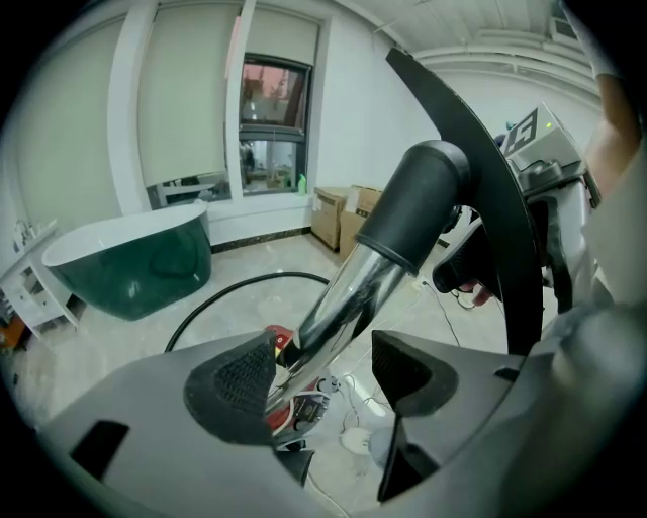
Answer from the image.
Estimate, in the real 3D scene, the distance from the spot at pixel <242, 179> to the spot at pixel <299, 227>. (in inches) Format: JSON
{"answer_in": 31.1}

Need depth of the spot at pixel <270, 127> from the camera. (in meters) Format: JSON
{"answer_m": 1.195}

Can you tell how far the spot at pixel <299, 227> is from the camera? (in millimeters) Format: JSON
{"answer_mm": 1698}

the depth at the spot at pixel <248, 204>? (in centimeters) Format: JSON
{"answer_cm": 126.4}

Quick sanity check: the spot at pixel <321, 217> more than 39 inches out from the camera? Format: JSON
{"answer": true}

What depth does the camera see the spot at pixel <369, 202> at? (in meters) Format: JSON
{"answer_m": 0.951}

